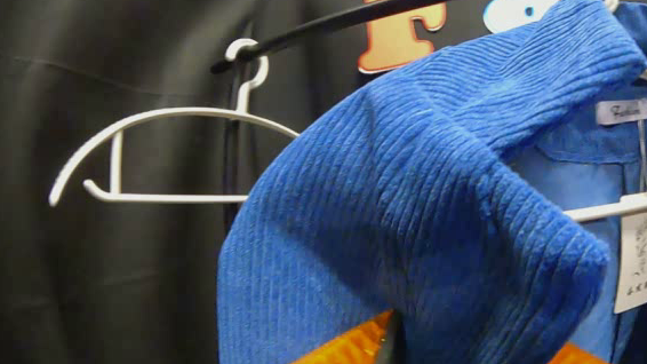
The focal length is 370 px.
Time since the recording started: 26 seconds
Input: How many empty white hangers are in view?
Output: There is one empty white hanger.
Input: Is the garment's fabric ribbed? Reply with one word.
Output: Yes
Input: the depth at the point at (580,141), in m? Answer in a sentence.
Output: The point at (580,141) appears at a camera distance of 0.167 m.
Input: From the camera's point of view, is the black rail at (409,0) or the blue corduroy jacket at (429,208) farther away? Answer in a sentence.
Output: In terms of distance to the camera, between the blue corduroy jacket at (429,208) and the black rail at (409,0) the larger belongs to the black rail.
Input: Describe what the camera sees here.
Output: A blue ribbed garment hangs on a white hanger, with another white hanger beside it on a dark rail. Dark fabric fills the background, and parts of colourful letter-like shapes show at the top. Some bright orange pieces are visible along the bottom edge.
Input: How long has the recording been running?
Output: The recording has been running for 26 seconds.
